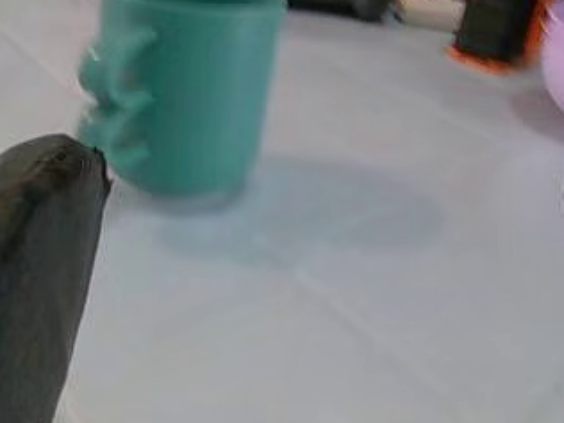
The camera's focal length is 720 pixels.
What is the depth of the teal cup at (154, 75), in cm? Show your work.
True size ~ 8.0 cm
Edge pixels: (82, 62), (267, 96)
Size in the image = sqrt((267 - 82)**2 + (96 - 62)**2) = 188 px
Distance from the camera = focal length * true size / size in the image = 720 * 8.0 / 188 = 30.6 cm
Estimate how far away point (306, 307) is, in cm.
27.9
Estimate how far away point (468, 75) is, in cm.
59.4
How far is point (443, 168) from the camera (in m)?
0.41
